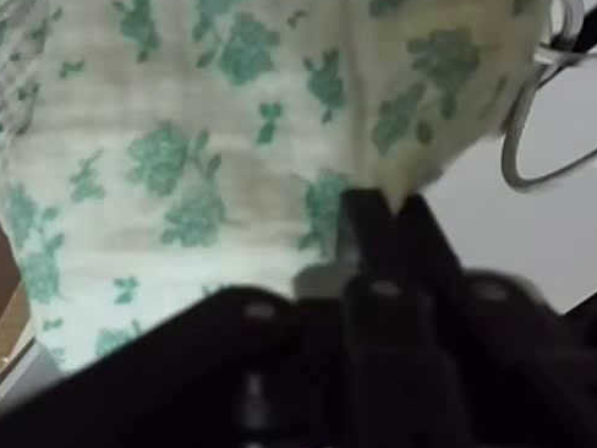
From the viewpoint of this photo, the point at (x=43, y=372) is 611 millimeters away.
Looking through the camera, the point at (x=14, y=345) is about 276 millimeters away.
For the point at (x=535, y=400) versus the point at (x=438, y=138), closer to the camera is the point at (x=535, y=400).
